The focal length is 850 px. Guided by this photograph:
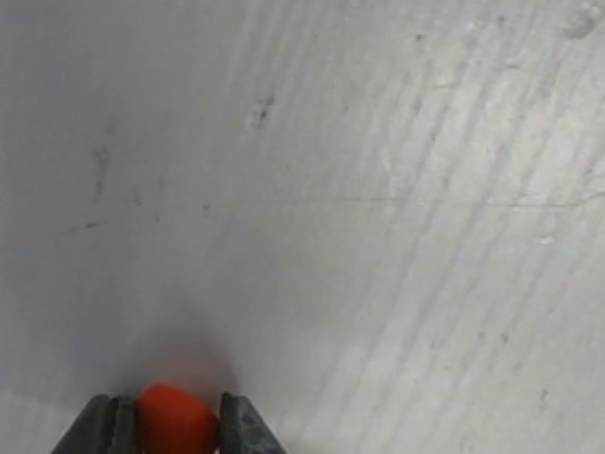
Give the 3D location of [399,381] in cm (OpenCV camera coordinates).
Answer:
(1.7, 2.7, 14.9)

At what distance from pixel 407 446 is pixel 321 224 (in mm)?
47

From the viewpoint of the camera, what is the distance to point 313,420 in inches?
5.92

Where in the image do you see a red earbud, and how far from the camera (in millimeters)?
(173, 431), 138 millimeters

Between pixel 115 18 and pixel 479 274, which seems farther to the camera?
pixel 479 274

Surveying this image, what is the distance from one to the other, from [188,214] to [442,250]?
4.1cm

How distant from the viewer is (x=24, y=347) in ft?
0.460

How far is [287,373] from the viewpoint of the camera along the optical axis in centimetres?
14.6

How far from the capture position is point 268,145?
0.131 metres

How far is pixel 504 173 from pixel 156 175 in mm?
53

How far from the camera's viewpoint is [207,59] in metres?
0.125

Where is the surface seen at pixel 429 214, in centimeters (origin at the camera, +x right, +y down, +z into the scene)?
(1.9, -0.2, 13.7)

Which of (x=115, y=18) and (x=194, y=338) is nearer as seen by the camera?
(x=115, y=18)

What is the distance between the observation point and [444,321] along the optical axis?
0.475 ft

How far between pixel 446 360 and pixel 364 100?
1.88 inches

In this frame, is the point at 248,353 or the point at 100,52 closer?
the point at 100,52

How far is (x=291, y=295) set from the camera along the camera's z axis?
0.141 m

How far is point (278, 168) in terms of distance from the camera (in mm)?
133
